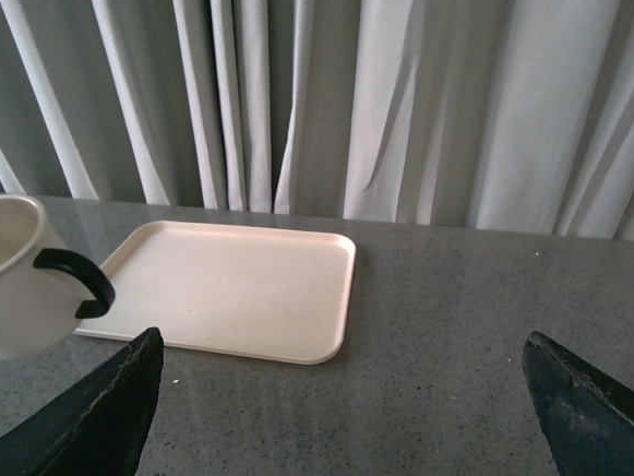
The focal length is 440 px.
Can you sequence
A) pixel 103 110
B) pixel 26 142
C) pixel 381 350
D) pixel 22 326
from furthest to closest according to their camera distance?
1. pixel 26 142
2. pixel 103 110
3. pixel 381 350
4. pixel 22 326

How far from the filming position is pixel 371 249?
58.0cm

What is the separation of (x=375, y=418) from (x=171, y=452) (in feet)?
0.544

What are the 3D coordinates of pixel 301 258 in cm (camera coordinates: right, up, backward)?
(-2.0, -2.6, -56.0)

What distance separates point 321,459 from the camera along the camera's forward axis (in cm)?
33.0

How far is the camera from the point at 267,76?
21.47 inches

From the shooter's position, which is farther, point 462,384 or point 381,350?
point 381,350

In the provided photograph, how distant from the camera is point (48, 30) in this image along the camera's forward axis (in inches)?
22.63

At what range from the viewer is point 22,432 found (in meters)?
0.064

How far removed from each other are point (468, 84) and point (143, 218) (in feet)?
1.611

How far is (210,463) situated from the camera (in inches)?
12.82

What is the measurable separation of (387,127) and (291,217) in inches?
7.92

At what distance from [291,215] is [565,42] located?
1.307 ft

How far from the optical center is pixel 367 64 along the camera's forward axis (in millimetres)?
503

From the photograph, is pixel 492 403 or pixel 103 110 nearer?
pixel 492 403

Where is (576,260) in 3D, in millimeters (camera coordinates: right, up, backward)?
(330, -29, -554)

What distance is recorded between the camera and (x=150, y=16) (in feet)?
1.836

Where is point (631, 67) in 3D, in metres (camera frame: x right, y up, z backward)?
(0.329, 0.179, -0.461)

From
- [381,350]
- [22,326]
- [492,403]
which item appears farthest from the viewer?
[381,350]

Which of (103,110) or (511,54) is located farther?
(103,110)

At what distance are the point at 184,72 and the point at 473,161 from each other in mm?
399

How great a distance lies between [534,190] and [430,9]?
261 mm

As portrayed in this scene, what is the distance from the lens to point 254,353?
16.24 inches
